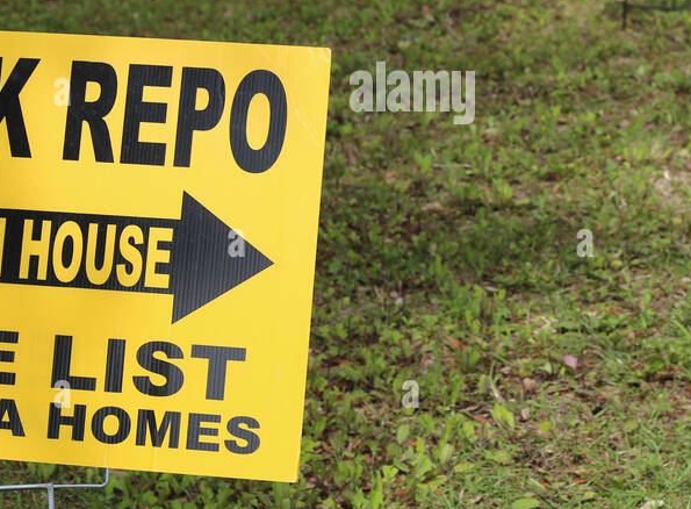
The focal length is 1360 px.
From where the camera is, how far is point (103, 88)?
337 centimetres

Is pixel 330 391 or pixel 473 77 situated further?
pixel 473 77

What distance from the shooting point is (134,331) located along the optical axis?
3.32 meters

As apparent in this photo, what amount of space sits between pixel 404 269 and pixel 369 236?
36cm

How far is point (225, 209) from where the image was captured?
10.8 feet

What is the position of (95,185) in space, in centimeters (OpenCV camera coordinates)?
(-61, -17, 336)

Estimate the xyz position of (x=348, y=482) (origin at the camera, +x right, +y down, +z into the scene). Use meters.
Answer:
(0.01, 0.73, 4.42)

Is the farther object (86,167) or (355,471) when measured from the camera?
(355,471)

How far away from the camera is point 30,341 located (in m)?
3.35

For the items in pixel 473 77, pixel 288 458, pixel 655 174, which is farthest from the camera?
pixel 473 77

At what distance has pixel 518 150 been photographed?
701 centimetres

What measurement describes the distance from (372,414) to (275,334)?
1.62 m

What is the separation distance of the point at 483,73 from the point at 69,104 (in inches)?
201

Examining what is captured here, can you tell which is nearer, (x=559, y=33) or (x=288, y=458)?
(x=288, y=458)

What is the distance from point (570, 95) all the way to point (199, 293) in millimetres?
4879

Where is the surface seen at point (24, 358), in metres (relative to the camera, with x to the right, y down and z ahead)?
(-0.77, 0.25, 3.35)

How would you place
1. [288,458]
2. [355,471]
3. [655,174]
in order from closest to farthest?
[288,458] → [355,471] → [655,174]

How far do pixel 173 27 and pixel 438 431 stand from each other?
5194 mm

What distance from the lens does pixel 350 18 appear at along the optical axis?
9293 mm

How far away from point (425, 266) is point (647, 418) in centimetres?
146

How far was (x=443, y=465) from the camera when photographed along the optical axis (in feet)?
14.7

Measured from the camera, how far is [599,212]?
6.21 meters

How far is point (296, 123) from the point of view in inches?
129
